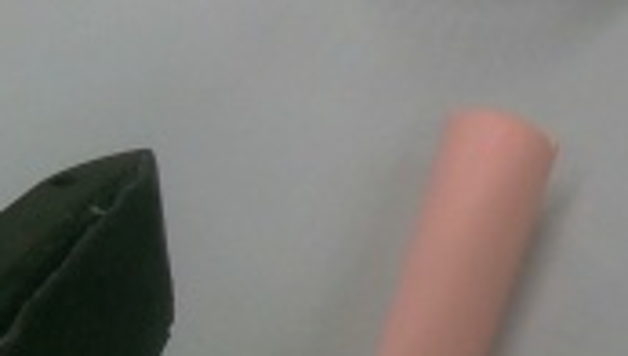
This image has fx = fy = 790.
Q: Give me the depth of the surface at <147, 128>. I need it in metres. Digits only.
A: 0.244
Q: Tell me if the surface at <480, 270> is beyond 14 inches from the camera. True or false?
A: false
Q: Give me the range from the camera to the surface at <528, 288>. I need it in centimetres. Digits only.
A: 20.5
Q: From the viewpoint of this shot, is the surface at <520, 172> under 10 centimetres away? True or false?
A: false
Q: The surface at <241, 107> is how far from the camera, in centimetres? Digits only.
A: 24.5
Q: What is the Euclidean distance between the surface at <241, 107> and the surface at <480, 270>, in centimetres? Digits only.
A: 9.7
